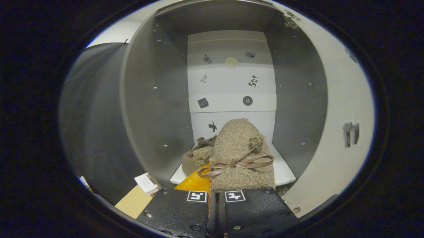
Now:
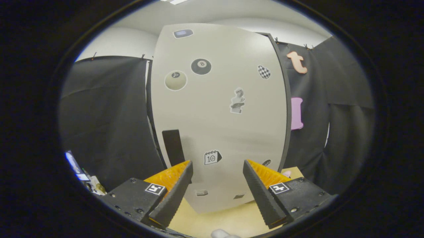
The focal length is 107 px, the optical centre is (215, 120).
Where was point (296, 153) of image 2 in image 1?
hidden
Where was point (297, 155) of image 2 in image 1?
hidden
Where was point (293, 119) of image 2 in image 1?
hidden
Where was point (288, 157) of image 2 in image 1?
hidden
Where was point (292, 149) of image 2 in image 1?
hidden
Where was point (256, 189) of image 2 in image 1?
on the gripper
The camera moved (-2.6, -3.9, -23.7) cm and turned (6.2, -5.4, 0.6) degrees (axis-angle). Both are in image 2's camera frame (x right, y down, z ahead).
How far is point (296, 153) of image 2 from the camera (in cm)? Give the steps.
Same point in image 1: hidden, so can't triangulate
Depth ≈ 76.2 cm
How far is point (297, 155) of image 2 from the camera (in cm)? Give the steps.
Same point in image 1: hidden, so can't triangulate
Depth ≈ 75.6 cm
